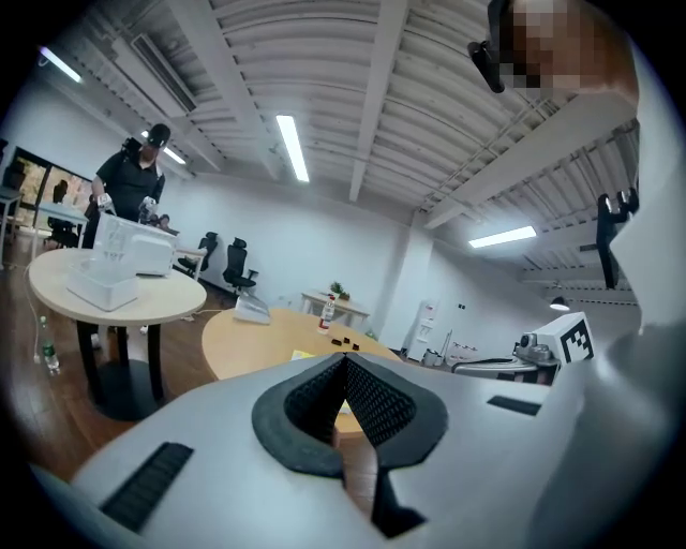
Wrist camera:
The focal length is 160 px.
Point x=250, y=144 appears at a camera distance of 2.404 meters.
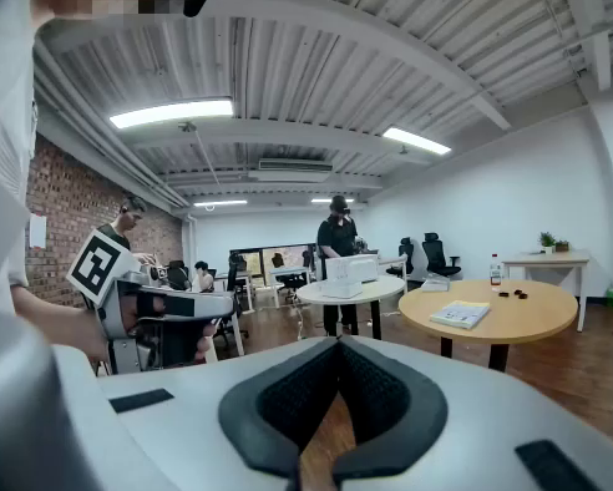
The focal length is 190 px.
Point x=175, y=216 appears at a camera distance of 4.650 meters.
